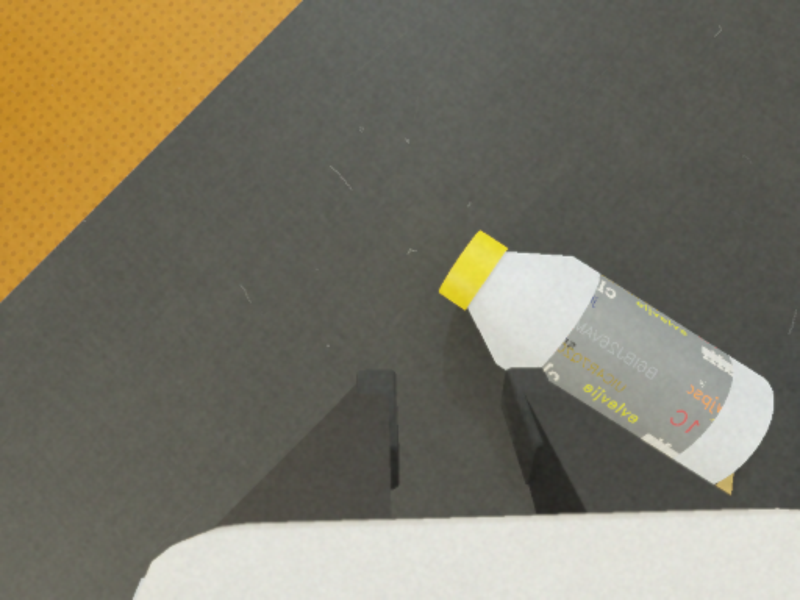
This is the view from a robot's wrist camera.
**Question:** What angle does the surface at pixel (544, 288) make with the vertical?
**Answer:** 60°.

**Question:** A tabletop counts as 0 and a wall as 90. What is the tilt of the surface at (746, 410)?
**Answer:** 14°.

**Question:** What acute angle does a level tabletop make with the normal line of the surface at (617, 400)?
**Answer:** 56°.

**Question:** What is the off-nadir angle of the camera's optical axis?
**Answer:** 8°.

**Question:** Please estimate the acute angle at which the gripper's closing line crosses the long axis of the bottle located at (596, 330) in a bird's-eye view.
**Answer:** 36°.

